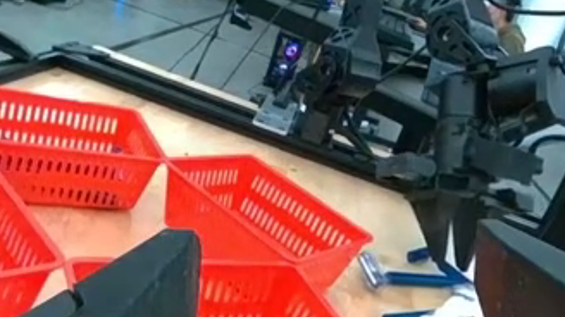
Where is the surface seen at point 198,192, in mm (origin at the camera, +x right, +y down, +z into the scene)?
(-65, 26, 438)

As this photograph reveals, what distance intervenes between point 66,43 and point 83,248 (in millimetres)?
469

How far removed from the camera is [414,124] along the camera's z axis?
1175mm

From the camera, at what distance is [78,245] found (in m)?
0.42

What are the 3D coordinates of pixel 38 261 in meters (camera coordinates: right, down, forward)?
(-0.138, 0.058, 0.318)

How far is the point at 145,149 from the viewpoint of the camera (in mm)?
499

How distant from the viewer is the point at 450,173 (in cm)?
55.6

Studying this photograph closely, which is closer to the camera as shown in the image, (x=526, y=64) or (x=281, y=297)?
(x=281, y=297)

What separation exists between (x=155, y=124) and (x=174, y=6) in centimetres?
386.1

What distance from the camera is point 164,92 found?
30.43 inches

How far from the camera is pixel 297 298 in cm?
36.7

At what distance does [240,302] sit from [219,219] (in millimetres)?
75

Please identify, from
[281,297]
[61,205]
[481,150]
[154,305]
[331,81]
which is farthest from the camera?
[331,81]

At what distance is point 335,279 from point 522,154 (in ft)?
0.73

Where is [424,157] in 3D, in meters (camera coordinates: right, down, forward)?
(0.145, -0.001, 0.570)

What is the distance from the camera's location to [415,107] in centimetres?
115.8

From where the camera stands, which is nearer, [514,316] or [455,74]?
[514,316]

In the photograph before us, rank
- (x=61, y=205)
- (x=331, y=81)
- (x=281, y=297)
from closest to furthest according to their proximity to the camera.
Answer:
(x=281, y=297)
(x=61, y=205)
(x=331, y=81)

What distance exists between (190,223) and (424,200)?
0.25 metres

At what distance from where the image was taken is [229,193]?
539 mm

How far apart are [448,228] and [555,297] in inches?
20.66

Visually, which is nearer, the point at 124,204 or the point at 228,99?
the point at 124,204

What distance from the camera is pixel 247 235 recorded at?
40.4cm
